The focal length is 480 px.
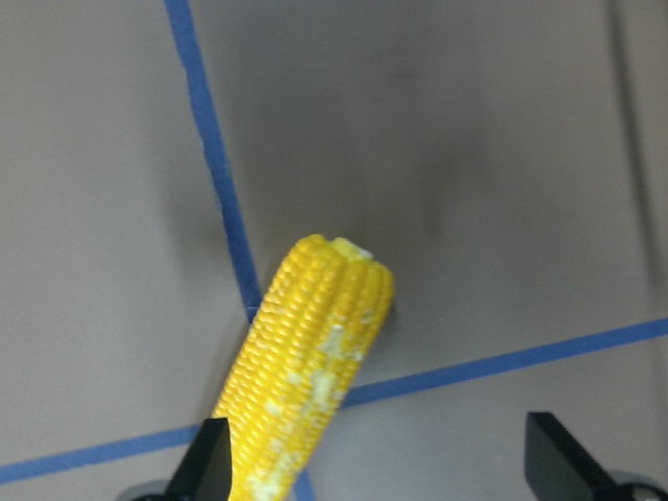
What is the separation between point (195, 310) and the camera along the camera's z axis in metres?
0.240

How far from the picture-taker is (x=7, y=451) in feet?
0.810

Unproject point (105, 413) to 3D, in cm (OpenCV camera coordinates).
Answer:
(-11.8, 8.2, 24.7)

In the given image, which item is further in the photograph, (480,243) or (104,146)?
(480,243)

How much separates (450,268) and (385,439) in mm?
99

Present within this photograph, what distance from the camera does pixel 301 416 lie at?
215 mm

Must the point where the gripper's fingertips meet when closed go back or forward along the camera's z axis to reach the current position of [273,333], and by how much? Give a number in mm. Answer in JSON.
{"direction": "forward", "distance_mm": 51}

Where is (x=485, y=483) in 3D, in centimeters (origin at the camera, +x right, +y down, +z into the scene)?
(8.3, 12.9, 26.9)

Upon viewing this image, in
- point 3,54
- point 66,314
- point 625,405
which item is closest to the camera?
point 3,54

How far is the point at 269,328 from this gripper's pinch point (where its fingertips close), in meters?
0.071

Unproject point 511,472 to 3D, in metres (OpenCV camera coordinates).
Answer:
(0.097, 0.122, 0.269)

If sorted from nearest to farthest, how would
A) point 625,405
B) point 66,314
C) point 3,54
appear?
point 3,54 → point 66,314 → point 625,405

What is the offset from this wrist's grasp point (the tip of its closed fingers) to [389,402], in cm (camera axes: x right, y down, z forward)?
(1.6, 2.2, 9.6)

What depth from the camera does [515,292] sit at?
0.249 meters

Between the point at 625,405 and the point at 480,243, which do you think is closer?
the point at 480,243

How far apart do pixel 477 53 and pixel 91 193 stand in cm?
19.2

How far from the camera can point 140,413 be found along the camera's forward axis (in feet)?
0.814

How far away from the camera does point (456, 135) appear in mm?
232

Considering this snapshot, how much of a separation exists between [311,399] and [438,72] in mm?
161

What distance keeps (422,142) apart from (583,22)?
0.307 feet

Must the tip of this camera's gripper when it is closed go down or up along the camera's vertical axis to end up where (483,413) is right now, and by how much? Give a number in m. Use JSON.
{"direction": "down", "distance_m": 0.029}

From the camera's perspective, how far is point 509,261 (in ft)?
0.805

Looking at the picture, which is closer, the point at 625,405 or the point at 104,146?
the point at 104,146

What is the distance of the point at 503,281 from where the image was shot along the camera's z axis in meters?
0.247

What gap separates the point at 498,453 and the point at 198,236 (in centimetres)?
19.8

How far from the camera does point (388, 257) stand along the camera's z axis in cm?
24.1

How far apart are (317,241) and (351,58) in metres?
0.086
